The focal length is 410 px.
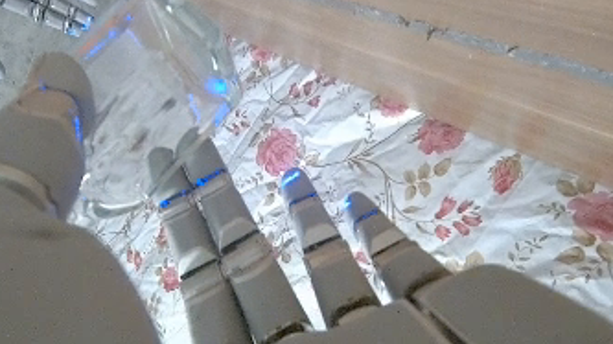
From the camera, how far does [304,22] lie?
1.630ft

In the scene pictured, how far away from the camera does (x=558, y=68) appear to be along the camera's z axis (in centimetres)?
28.8

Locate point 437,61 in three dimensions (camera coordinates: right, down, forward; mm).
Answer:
(114, -87, 391)

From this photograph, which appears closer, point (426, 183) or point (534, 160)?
point (534, 160)

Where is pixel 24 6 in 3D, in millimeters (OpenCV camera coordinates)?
(-316, -168, 469)

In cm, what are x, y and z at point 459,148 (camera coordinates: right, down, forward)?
(19.6, -2.5, 55.8)

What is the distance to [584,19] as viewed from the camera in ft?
0.750

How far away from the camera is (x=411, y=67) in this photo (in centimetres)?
44.2

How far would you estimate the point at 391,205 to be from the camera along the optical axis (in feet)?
1.916

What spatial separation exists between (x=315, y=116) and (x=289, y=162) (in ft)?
0.268

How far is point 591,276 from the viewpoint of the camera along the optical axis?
1.470 feet

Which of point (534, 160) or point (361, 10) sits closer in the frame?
point (361, 10)

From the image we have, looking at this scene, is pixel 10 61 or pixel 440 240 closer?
pixel 440 240

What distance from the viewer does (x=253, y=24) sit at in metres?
0.651

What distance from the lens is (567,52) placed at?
10.37 inches

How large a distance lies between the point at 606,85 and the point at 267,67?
579 mm

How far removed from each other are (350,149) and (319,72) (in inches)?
5.50

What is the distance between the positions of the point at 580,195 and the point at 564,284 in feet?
0.304

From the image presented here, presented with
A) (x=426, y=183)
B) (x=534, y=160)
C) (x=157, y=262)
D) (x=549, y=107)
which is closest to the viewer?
(x=549, y=107)

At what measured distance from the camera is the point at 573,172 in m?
0.478

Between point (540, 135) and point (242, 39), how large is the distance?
56.4 centimetres

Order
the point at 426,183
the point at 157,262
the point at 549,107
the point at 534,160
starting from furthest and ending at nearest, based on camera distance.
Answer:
the point at 157,262, the point at 426,183, the point at 534,160, the point at 549,107

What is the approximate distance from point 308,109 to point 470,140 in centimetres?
26.6
